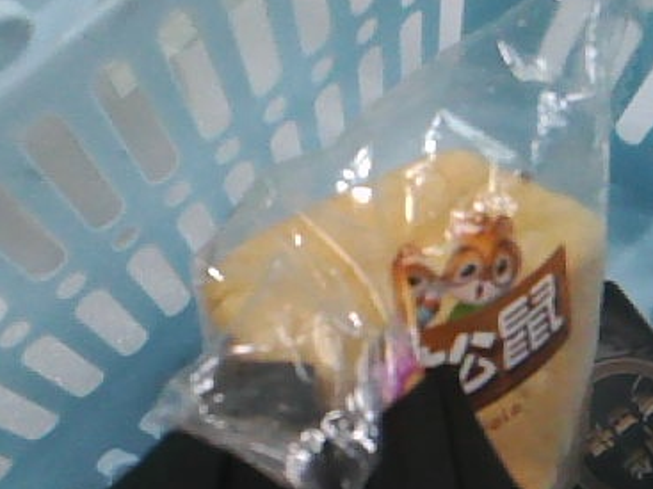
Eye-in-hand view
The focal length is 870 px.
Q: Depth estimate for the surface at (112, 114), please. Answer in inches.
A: 8.0
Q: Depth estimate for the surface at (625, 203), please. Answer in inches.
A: 13.0
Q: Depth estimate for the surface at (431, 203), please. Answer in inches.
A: 5.1
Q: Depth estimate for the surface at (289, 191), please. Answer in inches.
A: 5.3
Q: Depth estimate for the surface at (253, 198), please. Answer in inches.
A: 5.5
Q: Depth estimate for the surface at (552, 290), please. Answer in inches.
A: 5.5
